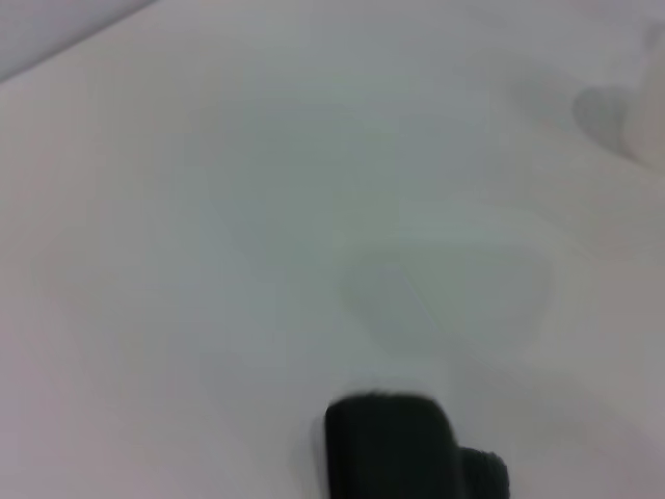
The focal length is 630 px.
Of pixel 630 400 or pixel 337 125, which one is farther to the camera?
pixel 337 125

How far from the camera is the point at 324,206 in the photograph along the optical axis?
0.332 m

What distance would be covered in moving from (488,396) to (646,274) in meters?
0.117

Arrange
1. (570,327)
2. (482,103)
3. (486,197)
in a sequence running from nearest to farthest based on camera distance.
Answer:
(570,327) < (486,197) < (482,103)

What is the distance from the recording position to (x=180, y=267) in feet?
0.978

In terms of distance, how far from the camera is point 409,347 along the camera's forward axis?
28.3 centimetres

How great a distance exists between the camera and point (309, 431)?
0.253m

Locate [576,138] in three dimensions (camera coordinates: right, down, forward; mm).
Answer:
(152, -69, 387)

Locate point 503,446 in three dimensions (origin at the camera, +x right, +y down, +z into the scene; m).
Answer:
(0.072, 0.078, 0.257)

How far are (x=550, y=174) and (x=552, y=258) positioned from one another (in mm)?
64

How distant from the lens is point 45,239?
11.83 inches

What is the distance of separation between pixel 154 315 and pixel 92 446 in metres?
0.061

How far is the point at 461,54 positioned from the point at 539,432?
0.883 feet

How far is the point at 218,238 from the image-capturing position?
31.1cm

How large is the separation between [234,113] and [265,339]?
0.505 ft

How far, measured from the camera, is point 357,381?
27.0cm

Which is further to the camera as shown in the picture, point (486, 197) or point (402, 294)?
point (486, 197)

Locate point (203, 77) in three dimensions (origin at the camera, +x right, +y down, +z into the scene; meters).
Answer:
(-0.075, -0.107, 0.390)

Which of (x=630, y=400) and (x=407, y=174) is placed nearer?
(x=630, y=400)

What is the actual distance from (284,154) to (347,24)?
142 millimetres

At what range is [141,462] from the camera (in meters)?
0.240

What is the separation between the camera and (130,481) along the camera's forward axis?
9.23 inches

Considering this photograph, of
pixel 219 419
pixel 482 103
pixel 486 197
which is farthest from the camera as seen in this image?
pixel 482 103
